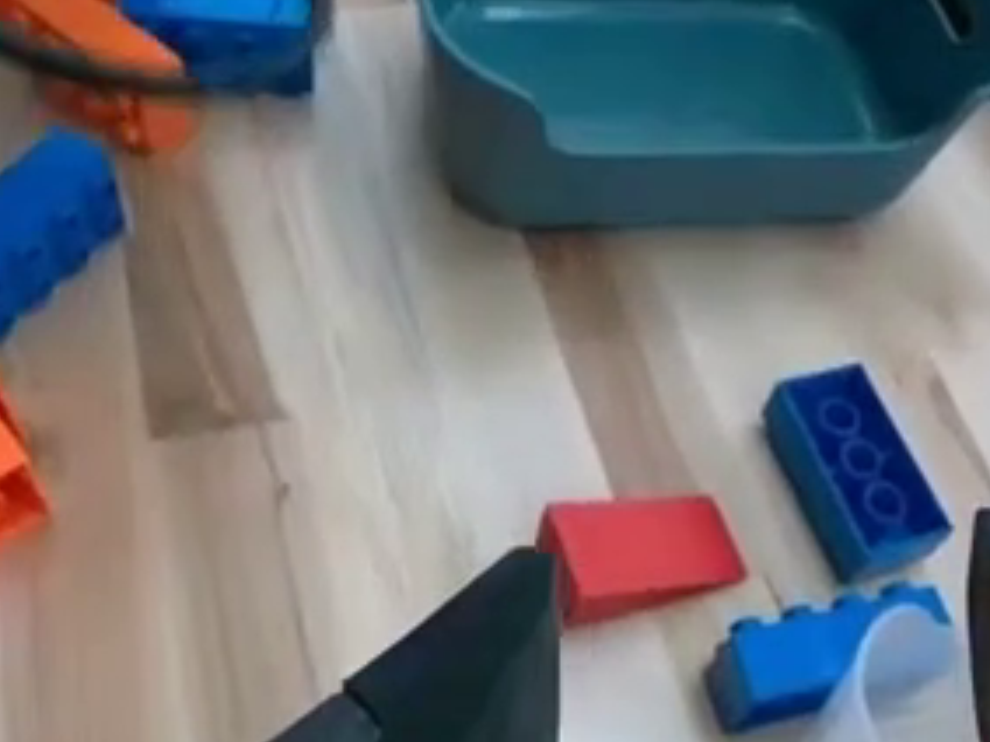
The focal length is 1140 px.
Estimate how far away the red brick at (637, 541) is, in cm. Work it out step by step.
True size ≈ 3.3 cm
Edge pixels: (626, 498), (655, 606)
Size in the image = √((655 - 626)² + (606 - 498)²) = 112 px
Depth = focal length × true size / size in the image = 1140 × 3.3 / 112 = 33.6 cm
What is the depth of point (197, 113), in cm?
41.0
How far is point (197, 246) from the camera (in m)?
0.379
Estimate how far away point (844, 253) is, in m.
0.430
